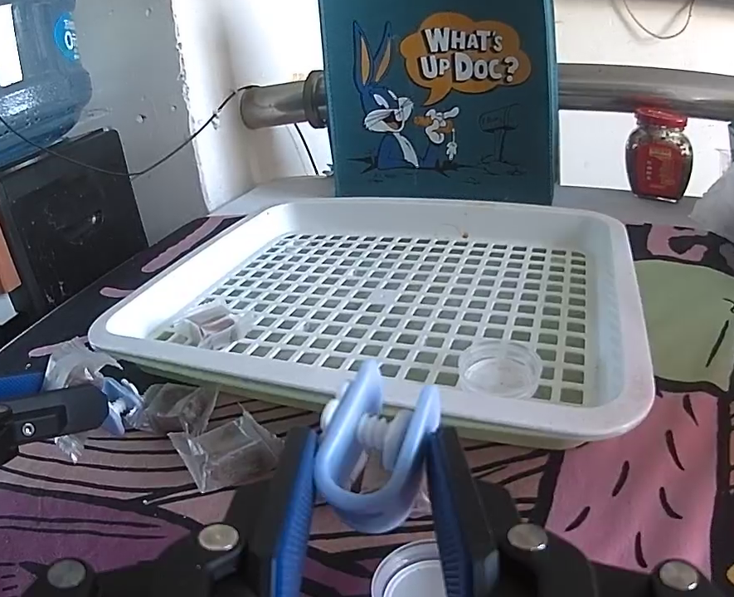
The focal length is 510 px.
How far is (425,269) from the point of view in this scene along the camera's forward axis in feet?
1.194

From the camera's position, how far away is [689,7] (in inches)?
45.19

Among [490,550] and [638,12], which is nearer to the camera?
[490,550]

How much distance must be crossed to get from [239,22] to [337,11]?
219 millimetres

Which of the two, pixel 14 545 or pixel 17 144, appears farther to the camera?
pixel 17 144

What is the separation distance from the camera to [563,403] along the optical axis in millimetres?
220

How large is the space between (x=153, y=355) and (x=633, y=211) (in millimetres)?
467

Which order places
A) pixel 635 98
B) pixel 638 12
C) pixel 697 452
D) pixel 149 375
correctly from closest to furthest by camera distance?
1. pixel 697 452
2. pixel 149 375
3. pixel 635 98
4. pixel 638 12

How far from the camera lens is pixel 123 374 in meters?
0.323

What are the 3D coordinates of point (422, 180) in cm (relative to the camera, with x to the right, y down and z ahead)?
(6.2, -13.1, 55.6)

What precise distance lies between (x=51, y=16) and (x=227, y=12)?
0.839 feet

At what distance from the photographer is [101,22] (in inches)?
21.39

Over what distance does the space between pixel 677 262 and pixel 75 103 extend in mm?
640

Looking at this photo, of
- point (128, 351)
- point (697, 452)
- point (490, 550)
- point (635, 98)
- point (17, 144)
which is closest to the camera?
point (490, 550)

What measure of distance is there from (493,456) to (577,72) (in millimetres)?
505

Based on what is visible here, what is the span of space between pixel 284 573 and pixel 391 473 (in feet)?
0.156

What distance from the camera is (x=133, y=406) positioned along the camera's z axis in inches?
9.83

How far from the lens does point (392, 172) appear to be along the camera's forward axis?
1.856 ft

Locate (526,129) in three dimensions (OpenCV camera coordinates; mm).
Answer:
(164, -176, 489)

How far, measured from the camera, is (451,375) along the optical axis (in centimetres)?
25.0

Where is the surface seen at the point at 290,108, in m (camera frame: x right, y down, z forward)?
(-0.104, -0.259, 0.657)

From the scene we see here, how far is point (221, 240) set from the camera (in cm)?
39.9

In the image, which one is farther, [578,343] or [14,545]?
[578,343]
